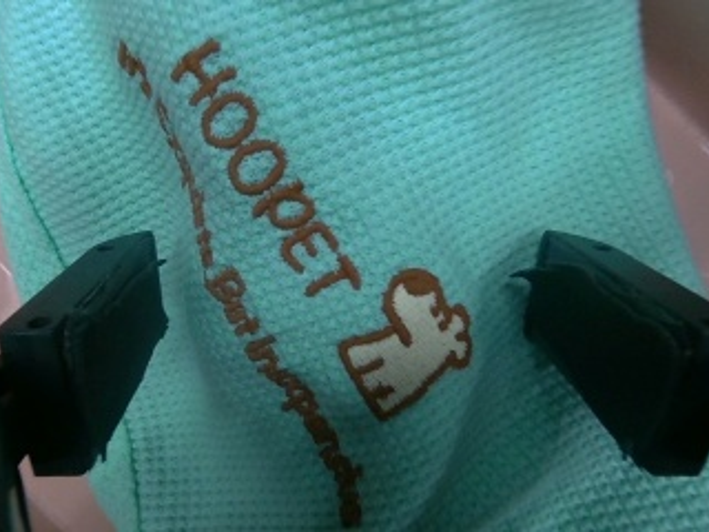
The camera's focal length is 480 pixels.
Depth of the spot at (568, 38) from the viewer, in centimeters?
Approx. 8.4cm.
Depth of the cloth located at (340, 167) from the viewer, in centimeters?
Approx. 6.9cm.
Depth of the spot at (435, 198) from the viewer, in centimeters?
Approx. 7.6cm.
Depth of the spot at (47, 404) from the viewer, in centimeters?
Approx. 6.0cm.
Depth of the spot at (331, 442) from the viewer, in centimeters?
Approx. 7.8cm.
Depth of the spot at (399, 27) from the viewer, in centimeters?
Approx. 6.7cm.
